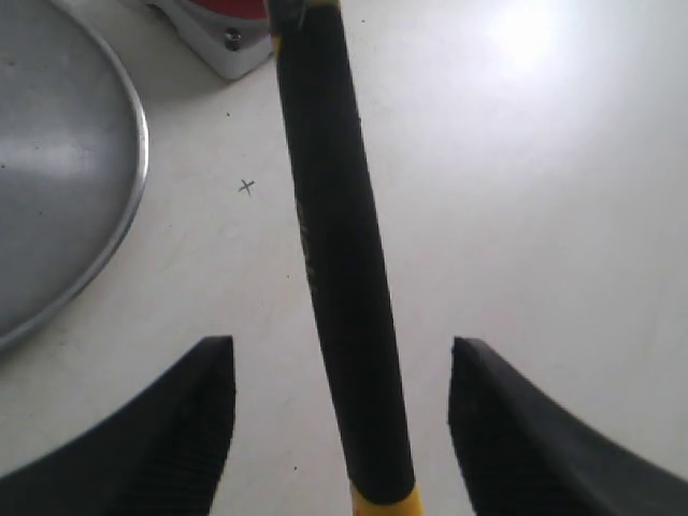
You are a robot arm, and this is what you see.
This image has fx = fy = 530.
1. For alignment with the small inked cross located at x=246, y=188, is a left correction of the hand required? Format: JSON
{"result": true}
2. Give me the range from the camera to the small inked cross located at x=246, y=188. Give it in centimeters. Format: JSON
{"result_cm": 27.1}
